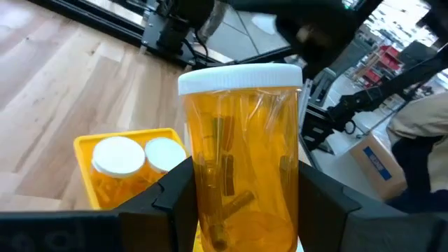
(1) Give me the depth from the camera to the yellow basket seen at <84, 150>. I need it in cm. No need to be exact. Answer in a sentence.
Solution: Relative to the camera, the yellow basket seen at <84, 150> sits at a depth of 21 cm.
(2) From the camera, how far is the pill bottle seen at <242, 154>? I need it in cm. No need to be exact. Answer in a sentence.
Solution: The depth of the pill bottle seen at <242, 154> is 8 cm.
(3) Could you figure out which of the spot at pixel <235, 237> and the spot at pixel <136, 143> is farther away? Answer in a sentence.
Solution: Between the spot at pixel <235, 237> and the spot at pixel <136, 143>, the one lying at greater depth is the spot at pixel <136, 143>.
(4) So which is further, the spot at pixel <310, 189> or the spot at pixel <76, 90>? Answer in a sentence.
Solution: Of the pair the spot at pixel <310, 189> and the spot at pixel <76, 90>, the one farther out is the spot at pixel <76, 90>.
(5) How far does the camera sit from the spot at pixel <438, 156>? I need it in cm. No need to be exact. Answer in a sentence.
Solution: From the viewpoint of this photo, the spot at pixel <438, 156> is 63 cm away.
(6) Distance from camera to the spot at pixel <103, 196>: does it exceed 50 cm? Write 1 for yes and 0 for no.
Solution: 0
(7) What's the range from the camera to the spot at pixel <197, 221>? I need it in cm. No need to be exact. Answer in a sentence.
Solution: The spot at pixel <197, 221> appears at a camera distance of 9 cm.
